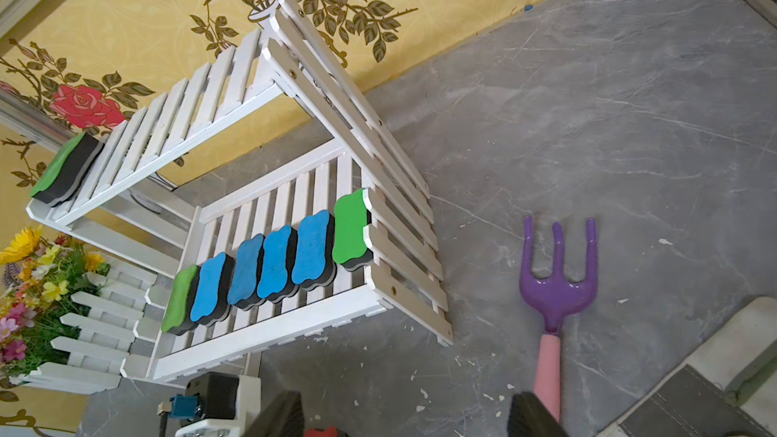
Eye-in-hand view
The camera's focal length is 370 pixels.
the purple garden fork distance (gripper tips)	310 millimeters
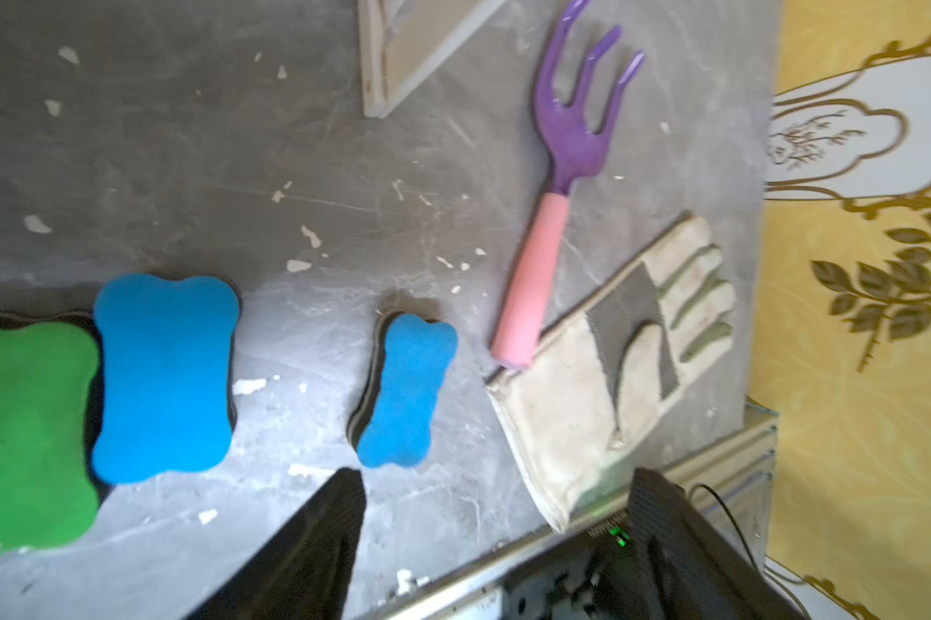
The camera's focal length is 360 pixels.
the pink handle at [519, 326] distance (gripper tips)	126 millimeters
